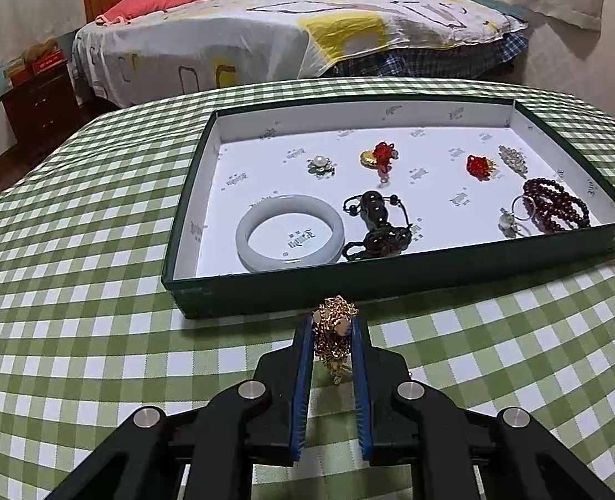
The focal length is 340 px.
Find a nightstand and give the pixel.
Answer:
(37,104)

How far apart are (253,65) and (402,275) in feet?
1.87

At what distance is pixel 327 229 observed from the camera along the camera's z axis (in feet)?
0.74

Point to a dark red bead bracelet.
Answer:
(557, 210)

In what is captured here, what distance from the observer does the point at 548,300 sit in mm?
172

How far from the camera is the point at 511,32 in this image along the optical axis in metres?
1.07

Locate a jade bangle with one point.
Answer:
(289, 239)

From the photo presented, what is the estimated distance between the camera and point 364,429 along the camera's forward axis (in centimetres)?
6.8

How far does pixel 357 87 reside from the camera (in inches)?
17.92

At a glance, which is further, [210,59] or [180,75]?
[180,75]

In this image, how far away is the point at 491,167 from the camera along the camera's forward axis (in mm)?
266

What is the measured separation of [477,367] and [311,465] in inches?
3.72

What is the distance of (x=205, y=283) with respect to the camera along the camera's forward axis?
158 millimetres

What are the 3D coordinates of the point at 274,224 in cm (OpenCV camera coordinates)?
(-2.3, -1.7, 23.2)

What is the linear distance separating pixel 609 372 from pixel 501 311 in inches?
3.31

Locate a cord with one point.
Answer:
[377, 224]

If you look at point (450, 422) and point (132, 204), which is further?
point (132, 204)

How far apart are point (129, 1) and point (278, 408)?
229.1cm

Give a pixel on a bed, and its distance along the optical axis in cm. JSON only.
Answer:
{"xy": [289, 27], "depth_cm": 48.4}

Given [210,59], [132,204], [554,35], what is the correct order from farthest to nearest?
1. [554,35]
2. [210,59]
3. [132,204]

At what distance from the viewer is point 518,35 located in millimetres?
1092

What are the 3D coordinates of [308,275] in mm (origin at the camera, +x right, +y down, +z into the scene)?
(0, 12, 161)

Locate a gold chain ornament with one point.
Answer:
[332,333]
